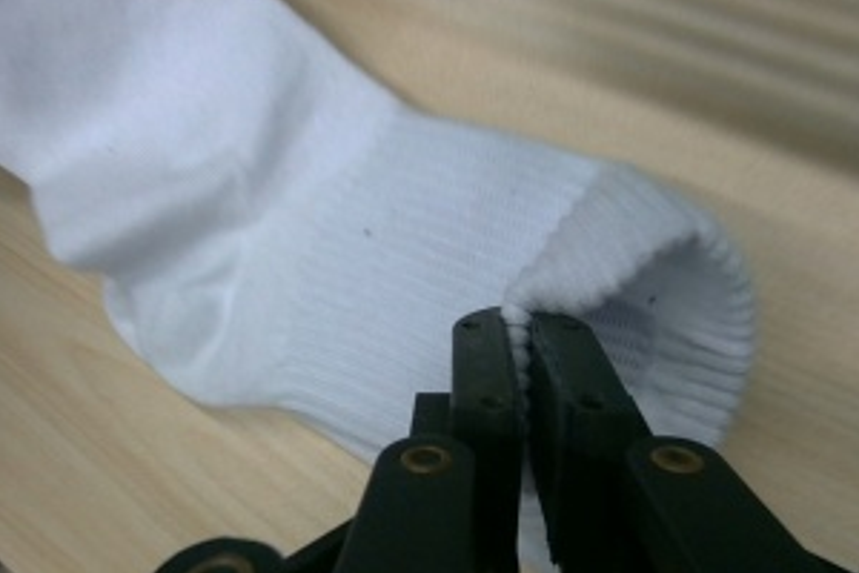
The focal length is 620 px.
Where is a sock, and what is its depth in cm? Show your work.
Position in the image: (302, 219)
Edges: (200, 401), (361, 72)
Apparent span = sqrt((361 - 200)**2 + (401 - 72)**2) = 366 px
Physical span ~ 8.9 cm
Distance = focal length * physical span / apparent span = 620 * 8.9 / 366 = 15.1 cm
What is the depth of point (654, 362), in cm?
10.2
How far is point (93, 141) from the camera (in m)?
0.163
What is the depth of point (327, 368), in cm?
12.9
